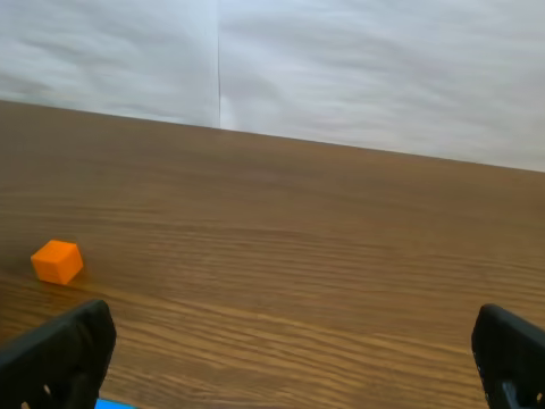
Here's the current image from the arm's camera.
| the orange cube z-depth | 12.6 inches. |
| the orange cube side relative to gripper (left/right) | Left. |
